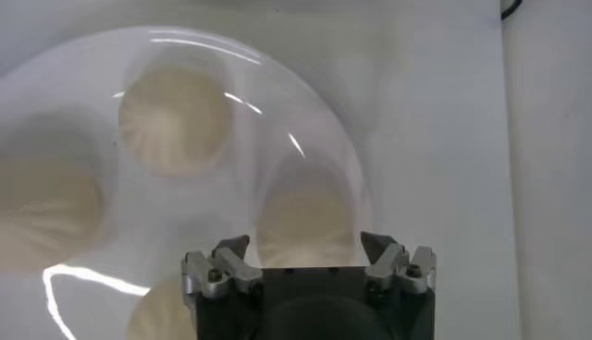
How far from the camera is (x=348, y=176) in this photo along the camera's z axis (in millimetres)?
264

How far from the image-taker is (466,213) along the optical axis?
11.92 inches

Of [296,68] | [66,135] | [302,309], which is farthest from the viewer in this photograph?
[296,68]

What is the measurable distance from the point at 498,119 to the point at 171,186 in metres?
0.328

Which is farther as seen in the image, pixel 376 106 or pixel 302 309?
pixel 376 106

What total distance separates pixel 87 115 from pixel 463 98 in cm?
34.5

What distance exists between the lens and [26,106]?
21.9 cm

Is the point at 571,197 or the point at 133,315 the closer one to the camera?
the point at 133,315

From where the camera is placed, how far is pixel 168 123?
0.249m

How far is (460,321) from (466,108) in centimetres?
21.1

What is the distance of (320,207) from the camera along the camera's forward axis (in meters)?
0.262

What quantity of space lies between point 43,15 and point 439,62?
0.357m

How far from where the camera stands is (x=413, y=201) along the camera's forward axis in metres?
0.292

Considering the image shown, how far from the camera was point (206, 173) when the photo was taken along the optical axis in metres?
0.254

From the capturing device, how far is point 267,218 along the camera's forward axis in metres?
0.265

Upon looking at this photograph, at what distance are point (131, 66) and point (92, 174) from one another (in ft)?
0.293

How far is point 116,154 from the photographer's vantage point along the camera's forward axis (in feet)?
0.790

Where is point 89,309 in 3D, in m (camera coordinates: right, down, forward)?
(-0.160, 0.102, 0.231)

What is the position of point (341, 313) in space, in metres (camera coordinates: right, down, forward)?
(0.018, 0.057, 0.126)

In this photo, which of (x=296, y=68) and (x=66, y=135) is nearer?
(x=66, y=135)

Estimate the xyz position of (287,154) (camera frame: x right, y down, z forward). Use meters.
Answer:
(-0.009, -0.018, 0.264)

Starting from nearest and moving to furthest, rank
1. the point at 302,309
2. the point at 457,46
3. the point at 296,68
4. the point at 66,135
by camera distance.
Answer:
the point at 302,309
the point at 66,135
the point at 296,68
the point at 457,46
